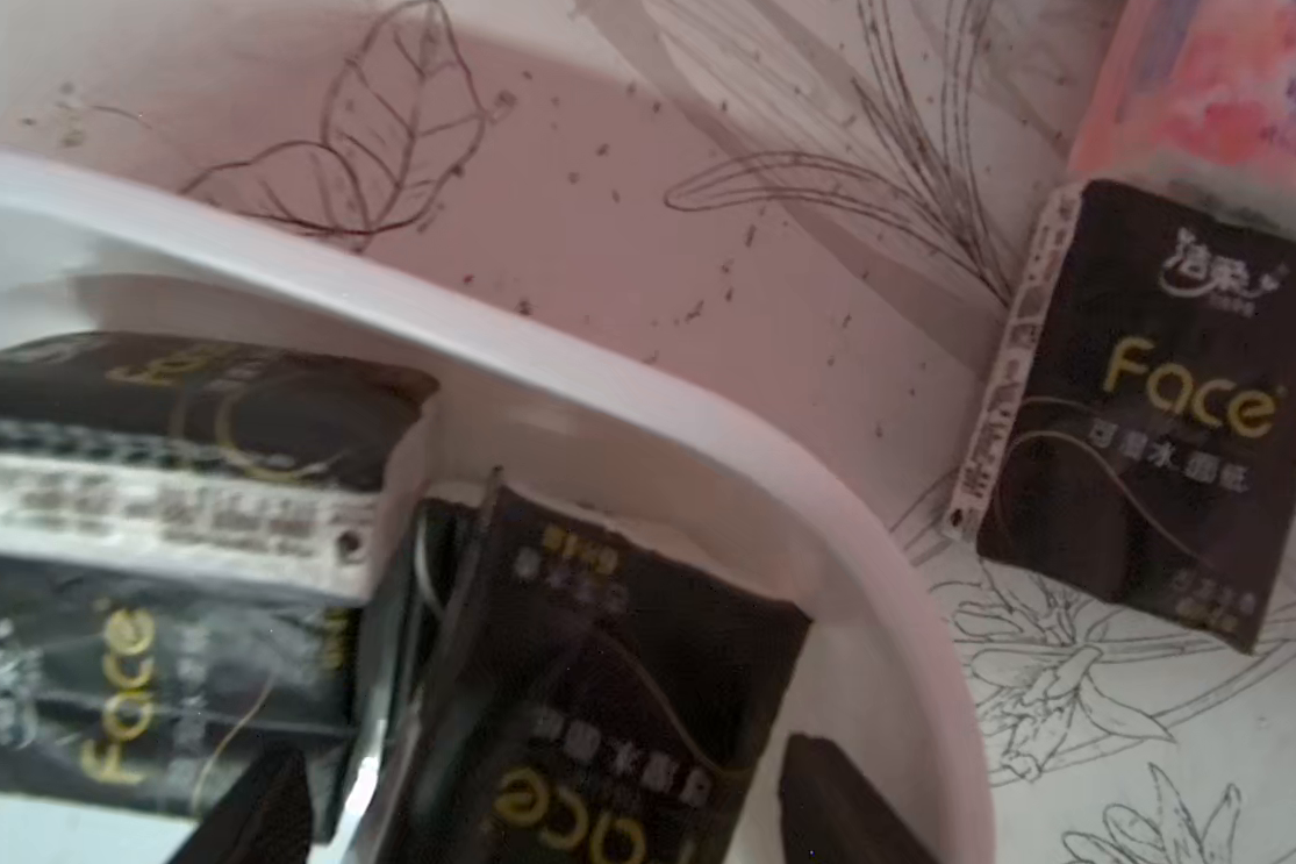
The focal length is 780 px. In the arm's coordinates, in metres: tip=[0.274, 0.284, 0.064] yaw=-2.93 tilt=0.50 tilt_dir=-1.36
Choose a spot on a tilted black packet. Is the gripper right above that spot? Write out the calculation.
Tilted black packet: pixel (609, 623)
Where the gripper would land: (553, 774)
Offset right in the picture ≈ 0.007 m
Offset up in the picture ≈ 0.018 m
Picture right, in the arm's axes = (cos(yaw), sin(yaw)) = (cos(-2.93), sin(-2.93)) = (-0.978, -0.210)
Picture up, in the arm's axes = (-sin(yaw), cos(yaw)) = (0.210, -0.978)
Move = offset right · picture right + offset up · picture up = 0.007 · (-0.978, -0.210) + 0.018 · (0.210, -0.978) = (-0.003, -0.019) m
New position = tip + move = (0.274, 0.284) + (-0.003, -0.019) = (0.271, 0.265) m
Distance to move = √((-0.003)² + (-0.019)²) = 0.019 m
Lined up (within 0.02 m)? 0.019 < 0.02, so yes
